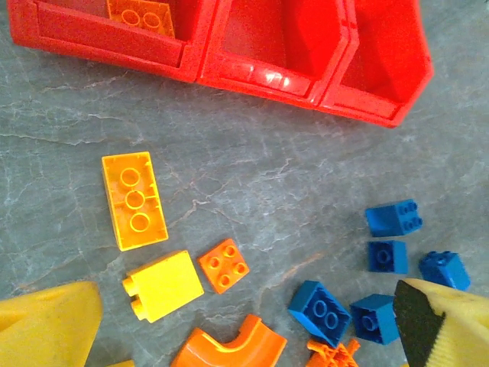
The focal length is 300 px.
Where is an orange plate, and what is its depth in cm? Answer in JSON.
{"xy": [223, 264], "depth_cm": 23.6}
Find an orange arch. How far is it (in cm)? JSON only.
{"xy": [229, 348], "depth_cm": 21.6}
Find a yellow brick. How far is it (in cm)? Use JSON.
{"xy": [163, 286], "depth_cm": 19.1}
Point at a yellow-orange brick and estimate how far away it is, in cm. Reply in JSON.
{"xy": [134, 199], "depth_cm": 20.6}
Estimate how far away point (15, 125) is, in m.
0.20
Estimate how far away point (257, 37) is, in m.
0.31
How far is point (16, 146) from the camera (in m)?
0.20
